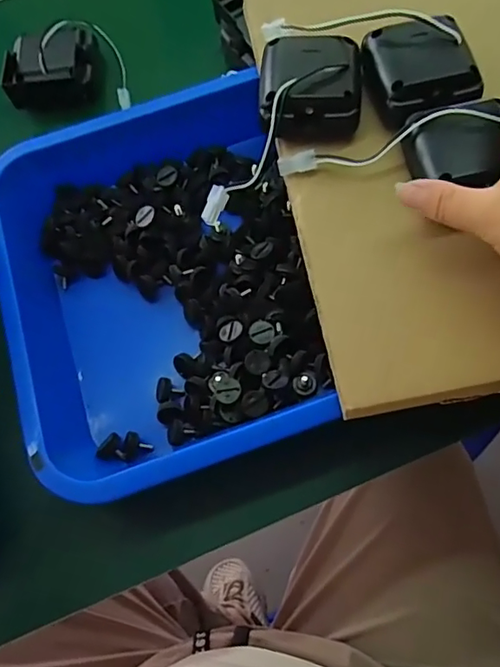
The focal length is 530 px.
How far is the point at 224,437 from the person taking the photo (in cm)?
29.8

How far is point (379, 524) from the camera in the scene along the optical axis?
17.70 inches

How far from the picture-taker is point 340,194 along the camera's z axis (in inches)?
13.27

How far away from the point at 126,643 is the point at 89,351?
301 mm

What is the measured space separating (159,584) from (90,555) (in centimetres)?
36.2

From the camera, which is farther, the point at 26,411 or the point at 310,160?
the point at 310,160

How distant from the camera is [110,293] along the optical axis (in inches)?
15.25

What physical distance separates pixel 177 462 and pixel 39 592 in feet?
0.394

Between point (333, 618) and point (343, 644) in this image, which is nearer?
point (343, 644)

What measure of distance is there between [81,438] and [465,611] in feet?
1.055

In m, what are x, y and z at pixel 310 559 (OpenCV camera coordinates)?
(0.056, 0.209, 0.490)

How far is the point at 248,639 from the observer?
0.415 m

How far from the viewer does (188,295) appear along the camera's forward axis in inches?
14.24

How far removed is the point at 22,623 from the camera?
314 mm

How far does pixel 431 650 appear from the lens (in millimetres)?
403

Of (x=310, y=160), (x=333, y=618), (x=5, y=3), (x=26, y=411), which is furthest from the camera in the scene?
(x=5, y=3)

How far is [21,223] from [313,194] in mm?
207

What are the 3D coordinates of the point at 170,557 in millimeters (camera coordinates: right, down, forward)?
(-48, 136, 321)

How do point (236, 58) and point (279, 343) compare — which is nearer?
point (279, 343)

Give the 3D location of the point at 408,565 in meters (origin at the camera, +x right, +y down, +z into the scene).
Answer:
(0.129, 0.188, 0.428)

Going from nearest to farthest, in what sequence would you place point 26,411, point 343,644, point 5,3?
point 26,411 < point 343,644 < point 5,3

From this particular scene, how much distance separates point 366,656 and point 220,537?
0.597 ft

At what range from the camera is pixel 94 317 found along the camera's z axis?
38.2 centimetres
